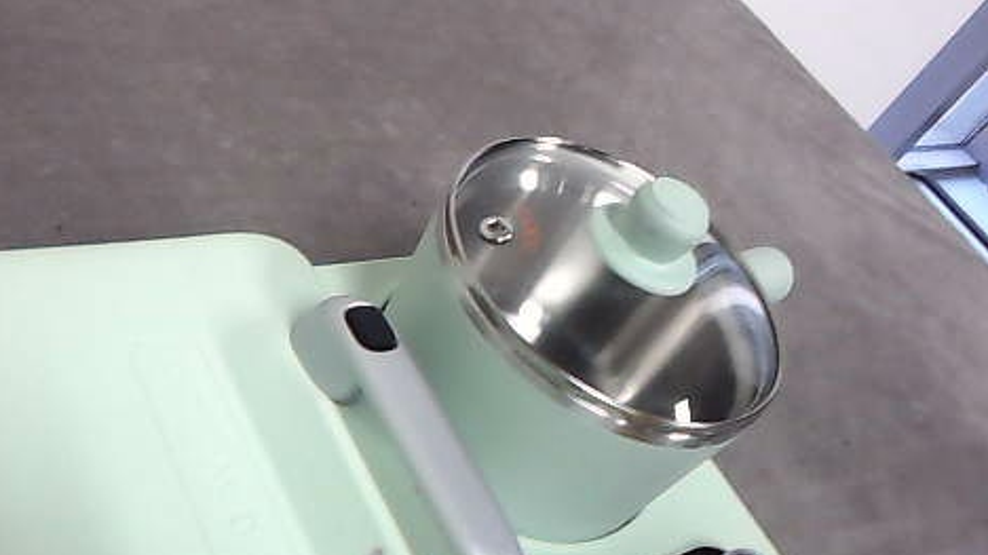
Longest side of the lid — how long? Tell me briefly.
around 15.4cm
